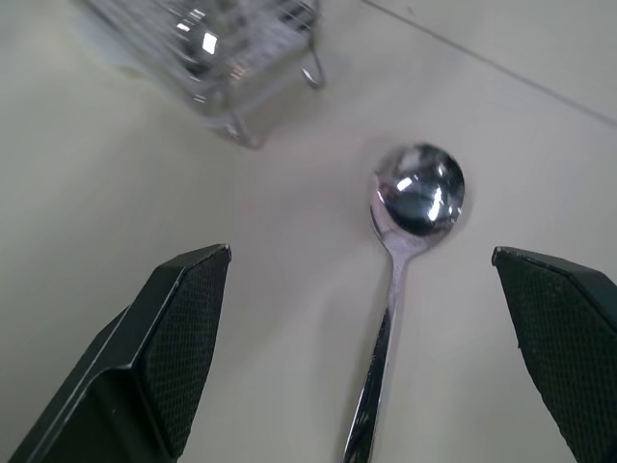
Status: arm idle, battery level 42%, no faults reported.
<question>Checking: how far is point [385, 284] from my camera right now? Tell me briefly.</question>
<answer>Approximately 0.16 meters.</answer>
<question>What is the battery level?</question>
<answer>42%</answer>
<question>What distance separates the metal spoon seen at [410, 217] from point [367, 79]? Tell me briefly.</question>
<answer>About 0.09 meters apart.</answer>
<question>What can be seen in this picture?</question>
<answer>A shiny metal spoon lies on a pale surface between two gripper fingers, with a blurry wire rack behind it.</answer>
<question>Ranking point [553, 304] and point [552, 93] by distance from the camera, which comes out farther? Tell me briefly.</question>
<answer>Point [552, 93] sits farther back.</answer>
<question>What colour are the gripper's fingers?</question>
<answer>The gripper's fingers are black.</answer>
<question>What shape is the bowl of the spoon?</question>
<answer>A rounded oval</answer>
<question>Hey, which is nearer the camera, point [367, 79] or the metal spoon seen at [410, 217]? Tell me briefly.</question>
<answer>the metal spoon seen at [410, 217]</answer>
